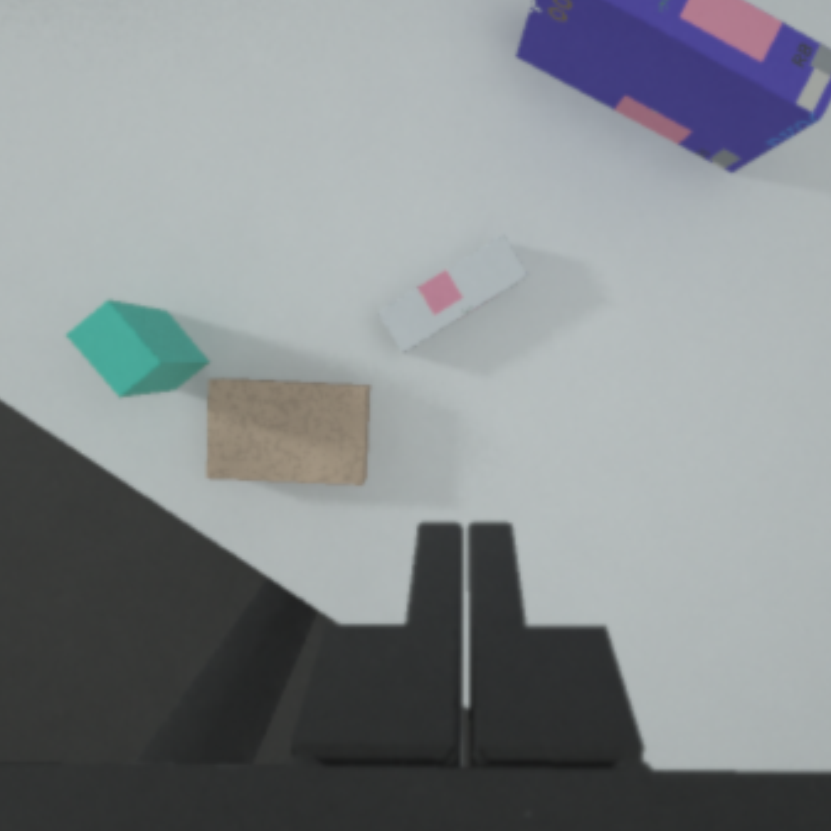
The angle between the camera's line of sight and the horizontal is 85°.
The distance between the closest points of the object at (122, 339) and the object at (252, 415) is 1.3 centimeters.
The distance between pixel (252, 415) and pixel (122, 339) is 9.1 centimeters.
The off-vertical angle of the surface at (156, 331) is 0°.
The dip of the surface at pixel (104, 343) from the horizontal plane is 0°.
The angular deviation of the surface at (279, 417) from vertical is 90°.
